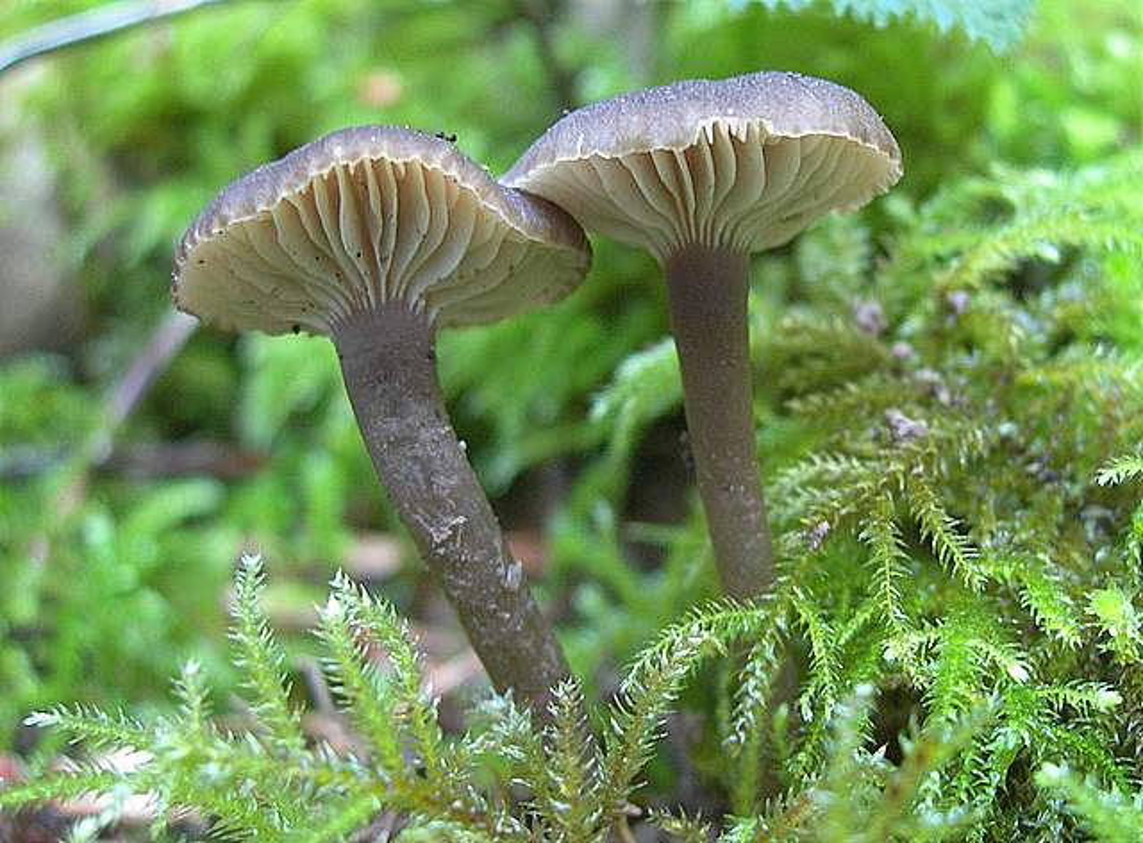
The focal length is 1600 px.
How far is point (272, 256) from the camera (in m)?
0.129
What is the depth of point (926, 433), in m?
0.142
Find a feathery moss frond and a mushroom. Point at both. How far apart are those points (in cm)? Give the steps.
Feathery moss frond: at (263, 661), depth ≈ 12.1 cm
Mushroom: at (381, 315), depth ≈ 13.4 cm
Gap in the image plane ≈ 2.8 cm
Depth gap = 13.4 - 12.1 = 1.3 cm
Total distance = sqrt(gap in the image plane^2 + depth gap^2) = sqrt(2.8^2 + 1.3^2) = 3.1 cm
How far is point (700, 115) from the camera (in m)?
0.116
